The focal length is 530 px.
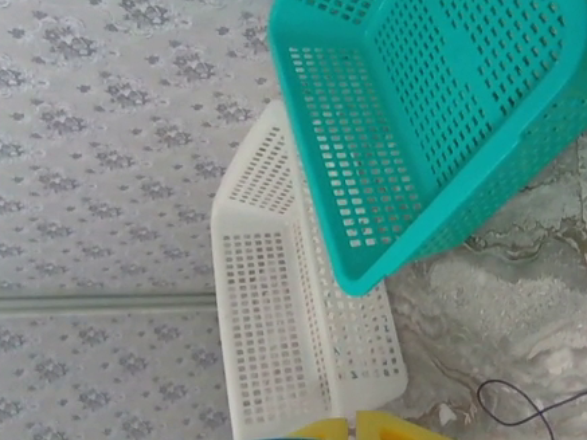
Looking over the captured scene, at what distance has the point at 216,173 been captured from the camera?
79.3 cm

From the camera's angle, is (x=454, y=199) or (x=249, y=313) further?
(x=249, y=313)

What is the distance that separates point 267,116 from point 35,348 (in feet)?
2.081

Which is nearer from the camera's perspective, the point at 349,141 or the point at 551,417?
the point at 551,417

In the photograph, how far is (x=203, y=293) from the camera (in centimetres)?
107.9

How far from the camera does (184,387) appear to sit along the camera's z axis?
974mm

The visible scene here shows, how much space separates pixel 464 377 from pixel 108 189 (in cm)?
56.4

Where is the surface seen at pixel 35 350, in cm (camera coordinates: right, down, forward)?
(-43.3, 22.2, 92.2)

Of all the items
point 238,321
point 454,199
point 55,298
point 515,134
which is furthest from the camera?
point 55,298

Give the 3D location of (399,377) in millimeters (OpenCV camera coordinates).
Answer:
(99, 147, 475)

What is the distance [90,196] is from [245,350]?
327 millimetres

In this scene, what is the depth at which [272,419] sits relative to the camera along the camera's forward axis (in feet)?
2.036

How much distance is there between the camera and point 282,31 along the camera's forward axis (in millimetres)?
566

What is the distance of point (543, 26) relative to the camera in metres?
0.365

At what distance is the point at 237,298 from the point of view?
26.99 inches

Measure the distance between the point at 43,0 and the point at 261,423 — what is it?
50.0cm

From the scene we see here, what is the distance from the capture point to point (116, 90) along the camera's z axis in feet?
2.087
